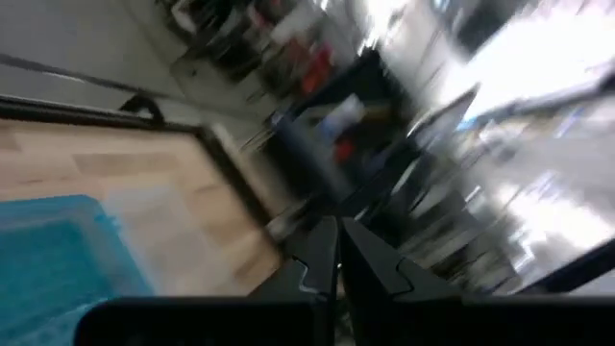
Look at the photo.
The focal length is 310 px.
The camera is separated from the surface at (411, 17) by 2.69 meters.
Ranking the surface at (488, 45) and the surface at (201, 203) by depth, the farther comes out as the surface at (488, 45).
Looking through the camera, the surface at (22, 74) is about 1.13 meters away.
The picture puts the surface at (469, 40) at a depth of 2.46 meters.
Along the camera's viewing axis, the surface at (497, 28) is 2.35 meters out.
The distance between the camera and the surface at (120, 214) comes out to 0.36 meters.
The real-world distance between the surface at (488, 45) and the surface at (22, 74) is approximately 2.78 meters.
